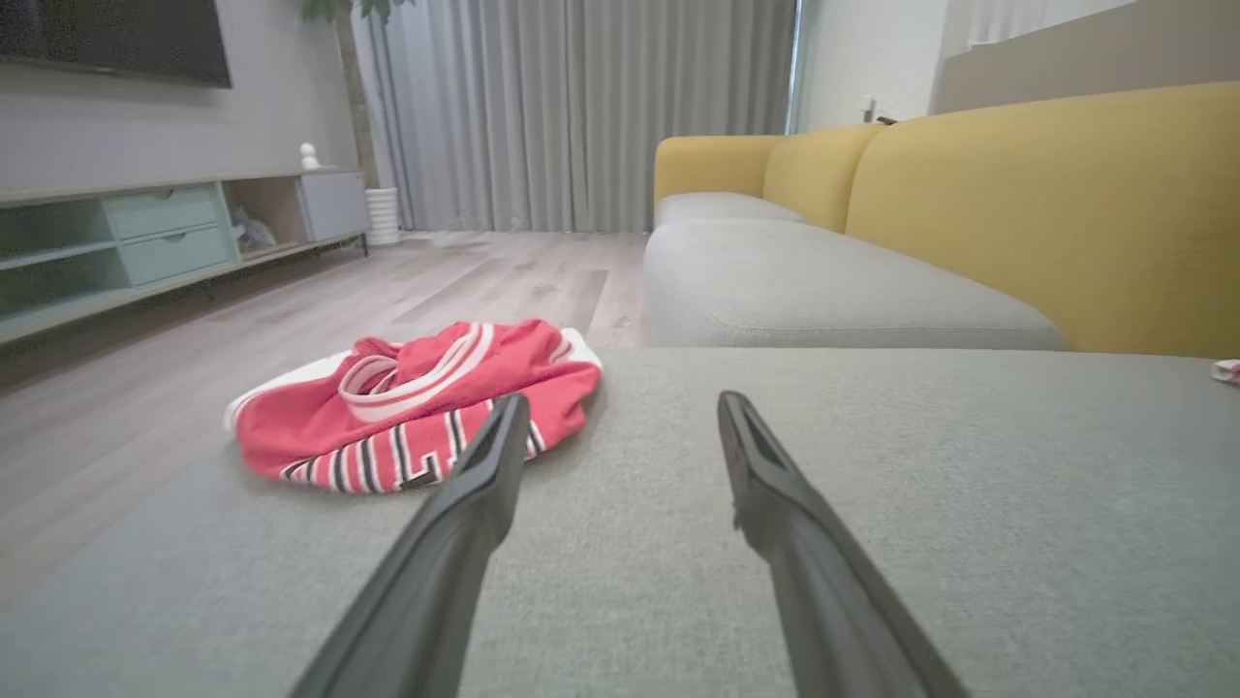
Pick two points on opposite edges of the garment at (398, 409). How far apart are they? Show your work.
Physical size ≈ 23.2 cm
Edges: (241, 447), (599, 363)
Apparent size = sqrt((599 - 241)^2 + (447 - 363)^2) = 368 px
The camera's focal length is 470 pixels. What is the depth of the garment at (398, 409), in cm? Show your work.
Distance from the camera = focal length * physical size / apparent size = 470 * 23.2 / 368 = 29.6 cm
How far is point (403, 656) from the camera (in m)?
0.053
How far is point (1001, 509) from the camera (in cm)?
24.1
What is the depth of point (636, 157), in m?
3.559
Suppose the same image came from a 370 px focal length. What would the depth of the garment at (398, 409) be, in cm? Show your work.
Distance from the camera = focal length * physical size / apparent size = 370 * 23.2 / 368 = 23.3 cm
